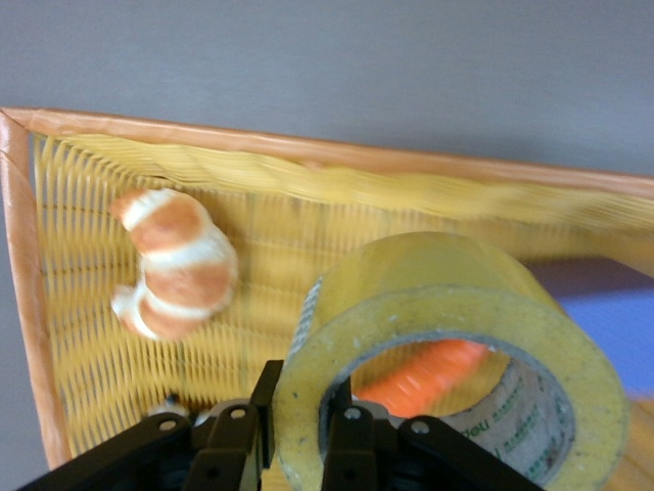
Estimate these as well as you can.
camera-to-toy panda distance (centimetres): No toy panda visible.
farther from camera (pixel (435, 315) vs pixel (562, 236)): pixel (562, 236)
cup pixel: Cup not visible.
